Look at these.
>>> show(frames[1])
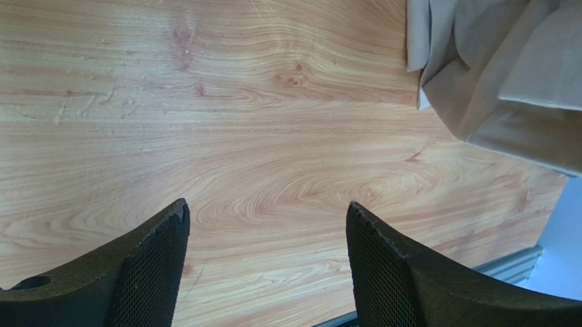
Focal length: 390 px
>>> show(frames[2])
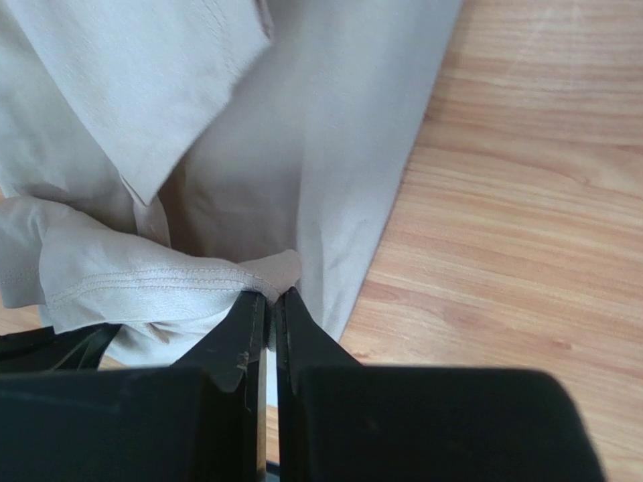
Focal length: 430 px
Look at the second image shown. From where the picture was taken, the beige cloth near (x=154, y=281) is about 15.1cm away.
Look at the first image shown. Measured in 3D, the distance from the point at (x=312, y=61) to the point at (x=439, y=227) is 33.7cm.
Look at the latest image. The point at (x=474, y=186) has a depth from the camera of 18.2cm.
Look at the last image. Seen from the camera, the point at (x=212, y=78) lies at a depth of 16.0cm.
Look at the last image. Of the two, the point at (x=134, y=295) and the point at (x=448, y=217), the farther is the point at (x=448, y=217).
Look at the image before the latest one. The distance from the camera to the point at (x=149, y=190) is 25.7cm.
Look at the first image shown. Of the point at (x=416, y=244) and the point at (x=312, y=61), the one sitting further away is the point at (x=312, y=61).
